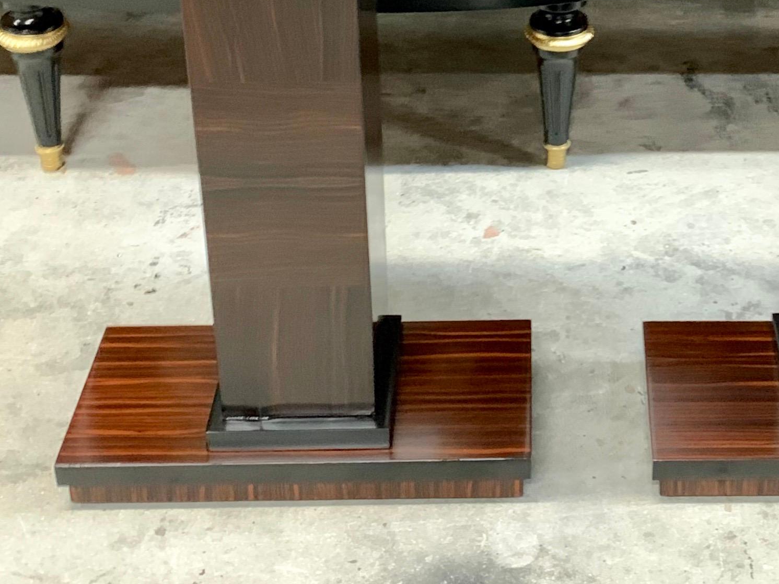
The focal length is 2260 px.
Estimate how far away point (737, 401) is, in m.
2.03
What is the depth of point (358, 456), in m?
1.95
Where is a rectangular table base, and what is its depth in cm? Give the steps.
Position in the image: (179, 400)
Opposite edges: (67, 433), (527, 417)
Size in pixels = √((527 − 67)² + (433 − 417)²) = 460 px
True size ≈ 40.3 cm
Distance from the camera = focal length × true size / size in pixels = 2260 × 40.3 / 460 = 198.0 cm
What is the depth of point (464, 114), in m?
2.62
